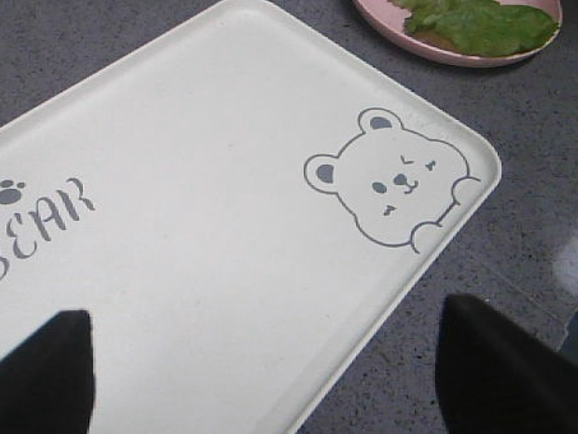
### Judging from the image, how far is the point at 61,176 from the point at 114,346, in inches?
4.9 inches

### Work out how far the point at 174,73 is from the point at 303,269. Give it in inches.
7.5 inches

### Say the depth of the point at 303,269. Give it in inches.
15.6 inches

